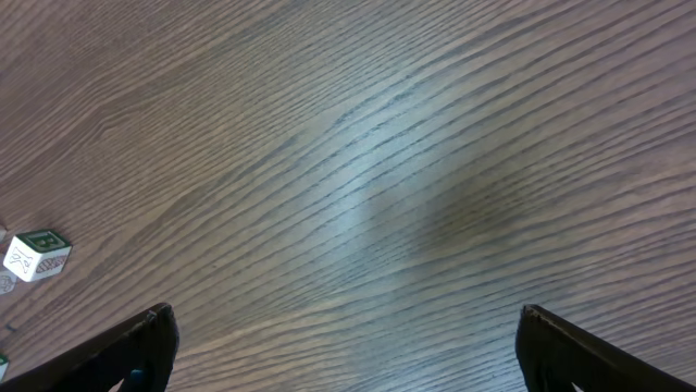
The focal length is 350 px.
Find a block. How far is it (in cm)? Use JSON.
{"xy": [39, 249], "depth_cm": 29.4}
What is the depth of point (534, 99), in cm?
22.7
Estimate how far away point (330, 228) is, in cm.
26.5
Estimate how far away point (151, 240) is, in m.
0.300
